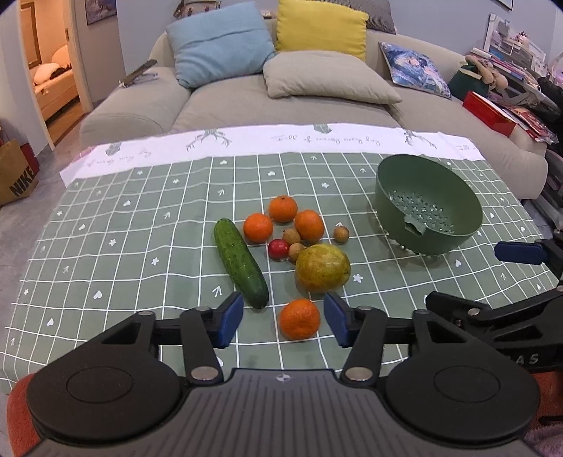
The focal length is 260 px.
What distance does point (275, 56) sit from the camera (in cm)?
87.8

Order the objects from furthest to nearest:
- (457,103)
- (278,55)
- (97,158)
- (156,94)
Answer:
(457,103) → (278,55) → (156,94) → (97,158)

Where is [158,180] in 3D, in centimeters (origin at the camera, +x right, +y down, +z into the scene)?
(-25.3, -11.1, 48.4)

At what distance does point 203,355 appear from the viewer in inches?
2.73

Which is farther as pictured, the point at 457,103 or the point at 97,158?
the point at 457,103

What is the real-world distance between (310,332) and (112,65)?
2.902 metres

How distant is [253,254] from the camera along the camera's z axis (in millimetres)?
373

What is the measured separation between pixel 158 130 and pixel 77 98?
350.9 cm

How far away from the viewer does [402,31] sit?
42.65 inches

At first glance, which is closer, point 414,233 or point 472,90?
point 414,233

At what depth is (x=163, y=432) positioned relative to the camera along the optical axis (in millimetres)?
38

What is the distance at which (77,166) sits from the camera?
0.543 metres

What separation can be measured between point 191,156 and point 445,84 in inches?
48.30

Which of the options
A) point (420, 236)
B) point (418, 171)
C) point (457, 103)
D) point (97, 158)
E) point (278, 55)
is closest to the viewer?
point (420, 236)

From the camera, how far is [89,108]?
202.1 cm

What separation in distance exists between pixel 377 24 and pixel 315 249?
1420 mm

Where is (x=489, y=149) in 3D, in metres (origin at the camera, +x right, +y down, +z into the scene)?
(0.821, -0.343, 0.762)

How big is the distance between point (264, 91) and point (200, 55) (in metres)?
0.385

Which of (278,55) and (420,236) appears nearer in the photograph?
(420,236)

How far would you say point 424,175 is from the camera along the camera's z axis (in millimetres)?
437

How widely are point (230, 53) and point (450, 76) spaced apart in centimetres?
125.4

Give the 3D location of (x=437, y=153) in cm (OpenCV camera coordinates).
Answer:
(42.4, -22.4, 60.6)

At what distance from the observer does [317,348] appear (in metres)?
0.284
